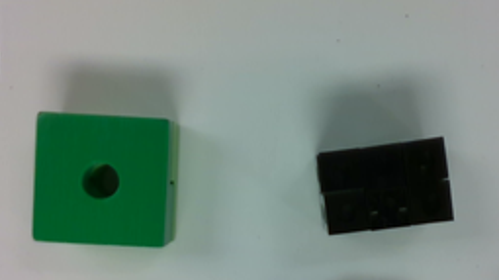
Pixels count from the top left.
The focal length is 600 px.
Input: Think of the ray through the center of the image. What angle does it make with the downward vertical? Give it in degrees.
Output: 4°.
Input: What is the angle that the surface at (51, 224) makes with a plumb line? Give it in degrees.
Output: 89°.
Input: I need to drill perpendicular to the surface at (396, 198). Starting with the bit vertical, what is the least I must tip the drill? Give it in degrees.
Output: 5°.
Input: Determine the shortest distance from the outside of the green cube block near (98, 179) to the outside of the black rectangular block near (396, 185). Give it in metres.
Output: 0.068 m.
